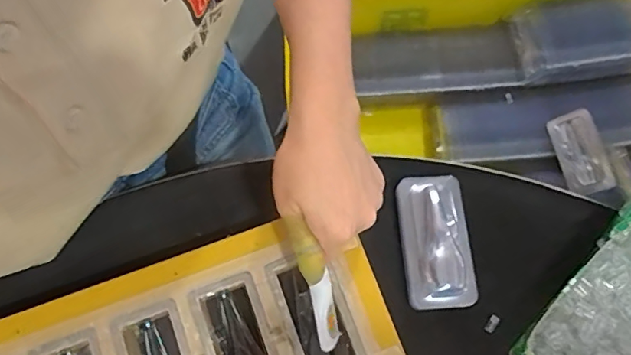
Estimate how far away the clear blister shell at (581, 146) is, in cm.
70.9
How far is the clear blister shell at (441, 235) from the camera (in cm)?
44.6
